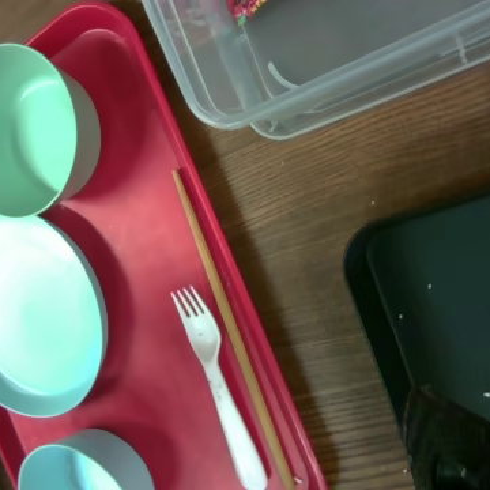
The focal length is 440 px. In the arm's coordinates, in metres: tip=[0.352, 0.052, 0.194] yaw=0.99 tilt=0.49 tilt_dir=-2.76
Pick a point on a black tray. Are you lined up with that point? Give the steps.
Black tray: pixel (462, 263)
Spot straight below the gripper: (321, 253)
Offset right in the picture ~ 0.077 m
Offset up in the picture ~ 0.001 m
Picture right, in the arm's axes = (cos(yaw), sin(yaw)) = (cos(0.99), sin(0.99)) = (0.549, 0.836)
Picture up, in the arm's axes = (-sin(yaw), cos(yaw)) = (-0.836, 0.549)
Move = offset right * picture right + offset up * picture up = 0.077 * (0.549, 0.836) + 0.001 * (-0.836, 0.549) = (0.041, 0.065) m
New position = tip + move = (0.352, 0.052) + (0.041, 0.065) = (0.393, 0.117) m
Length of the move = sqrt(0.041**2 + 0.065**2) = 0.077 m
Lined up (within 0.02 m)? 0.077 >= 0.02, so no
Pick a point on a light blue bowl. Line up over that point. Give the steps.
Light blue bowl: pixel (102, 462)
Spot straight below the gripper: (321, 253)
Offset right in the picture ~ -0.147 m
Offset up in the picture ~ -0.167 m
Picture right, in the arm's axes = (cos(yaw), sin(yaw)) = (cos(0.99), sin(0.99)) = (0.549, 0.836)
Picture up, in the arm's axes = (-sin(yaw), cos(yaw)) = (-0.836, 0.549)
Move = offset right * picture right + offset up * picture up = -0.147 * (0.549, 0.836) + (-0.167) * (-0.836, 0.549) = (0.059, -0.215) m
New position = tip + move = (0.352, 0.052) + (0.059, -0.215) = (0.411, -0.163) m
Length of the move = sqrt(0.059**2 + (-0.215)**2) = 0.223 m
Lined up already (within 0.02 m)? 0.223 >= 0.02, so no
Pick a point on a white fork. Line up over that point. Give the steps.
White fork: pixel (202, 328)
Spot straight below the gripper: (321, 253)
Offset right in the picture ~ -0.077 m
Offset up in the picture ~ -0.059 m
Picture right, in the arm's axes = (cos(yaw), sin(yaw)) = (cos(0.99), sin(0.99)) = (0.549, 0.836)
Picture up, in the arm's axes = (-sin(yaw), cos(yaw)) = (-0.836, 0.549)
Move = offset right * picture right + offset up * picture up = -0.077 * (0.549, 0.836) + (-0.059) * (-0.836, 0.549) = (0.007, -0.097) m
New position = tip + move = (0.352, 0.052) + (0.007, -0.097) = (0.359, -0.045) m
Length of the move = sqrt(0.007**2 + (-0.097)**2) = 0.097 m
Lined up already (within 0.02 m)? 0.097 >= 0.02, so no
